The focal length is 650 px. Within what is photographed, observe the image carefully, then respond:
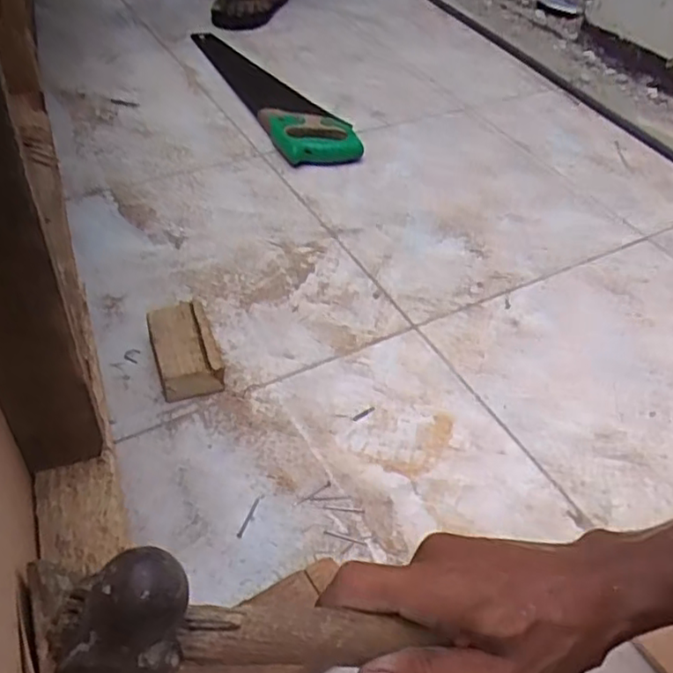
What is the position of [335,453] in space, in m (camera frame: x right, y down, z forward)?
(-0.001, 0.111, 0.617)

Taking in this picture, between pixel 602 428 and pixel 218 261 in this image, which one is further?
pixel 218 261

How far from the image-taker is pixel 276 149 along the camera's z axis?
3.256 feet

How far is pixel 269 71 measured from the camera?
4.015 ft

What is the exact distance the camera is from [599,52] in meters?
1.25

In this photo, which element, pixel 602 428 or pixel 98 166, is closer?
pixel 602 428

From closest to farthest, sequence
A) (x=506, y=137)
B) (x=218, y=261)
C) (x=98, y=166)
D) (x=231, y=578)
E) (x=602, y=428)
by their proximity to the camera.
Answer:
(x=231, y=578)
(x=602, y=428)
(x=218, y=261)
(x=98, y=166)
(x=506, y=137)

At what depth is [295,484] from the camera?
0.59 meters

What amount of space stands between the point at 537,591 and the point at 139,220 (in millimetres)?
709

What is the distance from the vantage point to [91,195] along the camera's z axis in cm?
87.9

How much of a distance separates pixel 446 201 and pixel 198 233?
13.70 inches

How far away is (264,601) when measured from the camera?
1.531 ft

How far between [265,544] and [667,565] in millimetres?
337

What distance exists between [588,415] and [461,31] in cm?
97.8

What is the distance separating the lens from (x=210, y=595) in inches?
20.20

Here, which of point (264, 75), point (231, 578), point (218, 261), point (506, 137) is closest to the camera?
point (231, 578)

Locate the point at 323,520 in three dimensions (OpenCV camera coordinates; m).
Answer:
(-0.011, 0.161, 0.567)

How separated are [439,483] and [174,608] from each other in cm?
40.9

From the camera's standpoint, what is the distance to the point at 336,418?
0.65m

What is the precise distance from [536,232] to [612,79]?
532 mm

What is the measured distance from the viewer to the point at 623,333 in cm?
76.9

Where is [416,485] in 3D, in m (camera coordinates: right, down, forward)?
(0.074, 0.139, 0.600)

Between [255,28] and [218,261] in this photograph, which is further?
[255,28]
